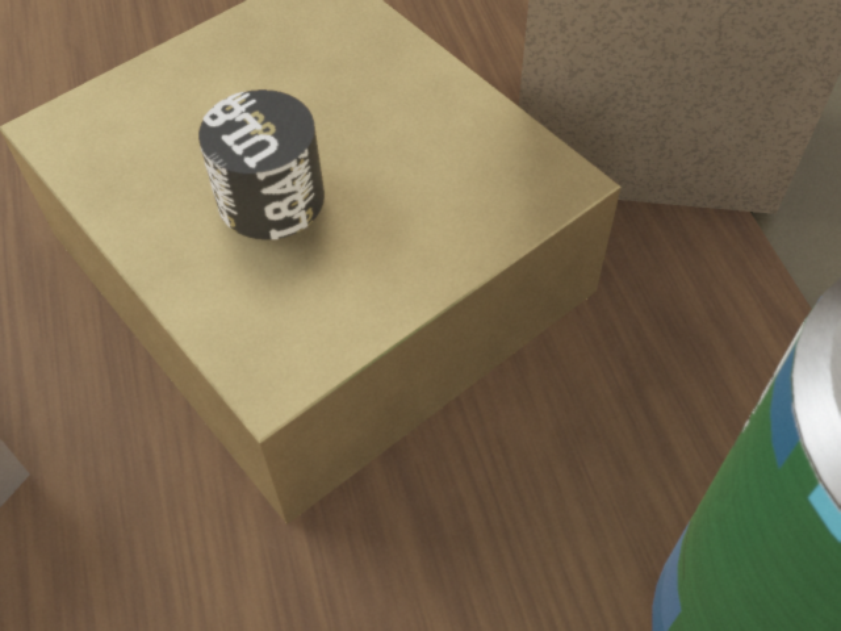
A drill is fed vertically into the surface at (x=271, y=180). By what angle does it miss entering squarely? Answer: 90 degrees
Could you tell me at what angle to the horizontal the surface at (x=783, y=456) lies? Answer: 90 degrees
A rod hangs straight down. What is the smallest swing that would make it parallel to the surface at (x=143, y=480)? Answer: 90 degrees
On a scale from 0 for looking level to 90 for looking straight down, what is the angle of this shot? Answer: 56 degrees
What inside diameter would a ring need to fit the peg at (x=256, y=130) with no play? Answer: 3 cm
